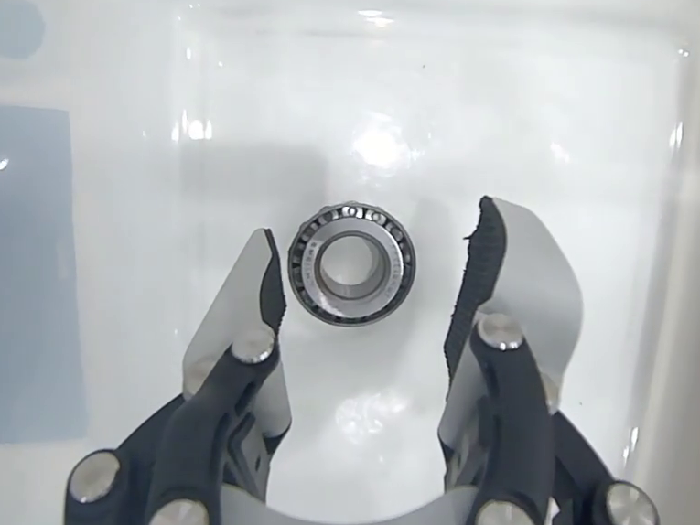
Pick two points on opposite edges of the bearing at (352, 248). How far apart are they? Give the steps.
Real size ~ 3.7 cm
Edge pixels: (352, 202), (352, 326)
Size in the image = 326 - 202 = 124 px
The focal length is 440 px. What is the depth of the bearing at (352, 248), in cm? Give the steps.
Depth = focal length * real size / size in the image = 440 * 3.7 / 124 = 13.1 cm
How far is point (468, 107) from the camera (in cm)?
13.9
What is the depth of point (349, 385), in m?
0.152
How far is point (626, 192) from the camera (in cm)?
14.6
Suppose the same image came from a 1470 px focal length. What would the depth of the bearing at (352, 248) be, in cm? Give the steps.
Depth = focal length * real size / size in the image = 1470 * 3.7 / 124 = 43.9 cm
